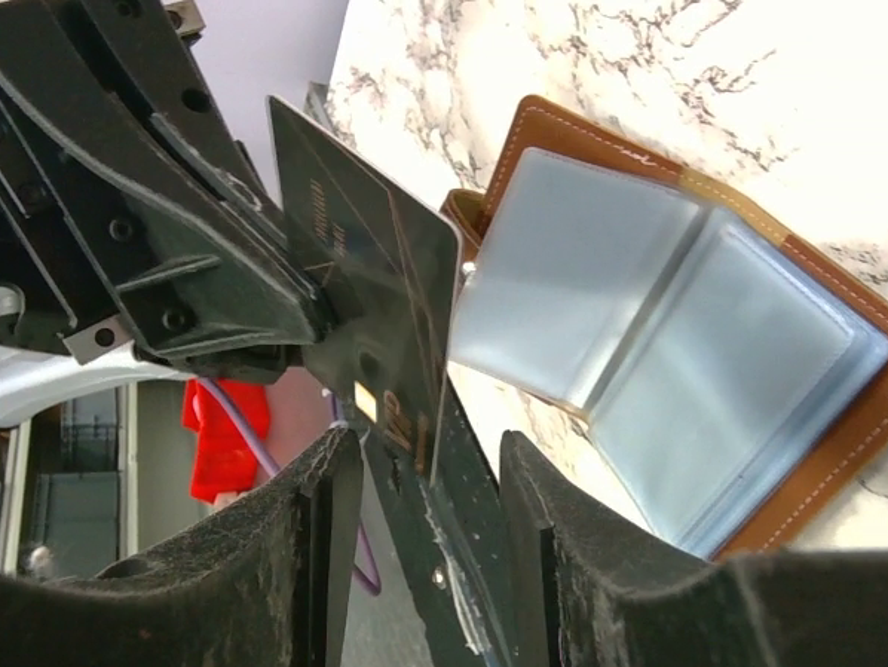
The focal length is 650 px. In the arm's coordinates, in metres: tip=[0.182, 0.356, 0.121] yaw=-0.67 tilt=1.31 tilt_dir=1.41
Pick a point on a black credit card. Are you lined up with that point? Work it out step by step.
Black credit card: pixel (374, 244)
Spot straight below the gripper: (716, 439)
Offset right in the image ≈ 0.024 m (measured parallel to the ground, though from here the point appears left of the landing spot)
Offset up in the image ≈ 0.038 m
Image right, in the arm's axes = (cos(yaw), sin(yaw)) = (cos(-0.67), sin(-0.67)) = (0.784, -0.621)
Image up, in the arm's axes = (-sin(yaw), cos(yaw)) = (0.621, 0.784)
Move = offset right · image right + offset up · image up = 0.024 · (0.784, -0.621) + 0.038 · (0.621, 0.784) = (0.042, 0.015) m
Target = tip + move = (0.182, 0.356) + (0.042, 0.015) = (0.224, 0.371) m
Length of the move = √(0.042² + 0.015²) = 0.045 m
Lined up (within 0.02 m)? 0.045 ≥ 0.02, so no
